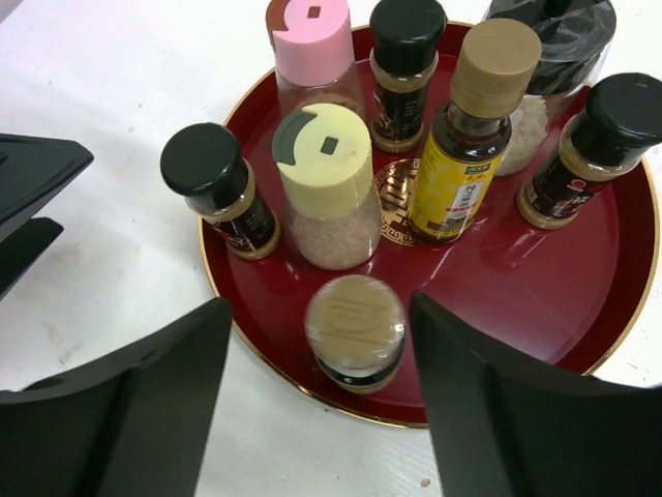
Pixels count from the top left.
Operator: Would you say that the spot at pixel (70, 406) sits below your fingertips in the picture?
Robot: Yes.
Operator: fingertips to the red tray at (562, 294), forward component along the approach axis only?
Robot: Depth-wise, along the approach, the red tray at (562, 294) lies in front of the fingers by 2.6 inches.
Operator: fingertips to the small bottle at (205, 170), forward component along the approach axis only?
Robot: Depth-wise, along the approach, the small bottle at (205, 170) lies in front of the fingers by 3.0 inches.
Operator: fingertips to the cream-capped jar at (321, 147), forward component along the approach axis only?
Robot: Depth-wise, along the approach, the cream-capped jar at (321, 147) lies in front of the fingers by 3.1 inches.
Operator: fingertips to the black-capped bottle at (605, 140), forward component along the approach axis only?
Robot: Depth-wise, along the approach, the black-capped bottle at (605, 140) lies in front of the fingers by 3.2 inches.
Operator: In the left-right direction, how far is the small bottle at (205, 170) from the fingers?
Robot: With respect to the gripper tips, the lateral displacement of the small bottle at (205, 170) is 2.2 inches left.
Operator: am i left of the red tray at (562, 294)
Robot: Yes.
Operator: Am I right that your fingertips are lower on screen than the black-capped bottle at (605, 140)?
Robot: Yes.
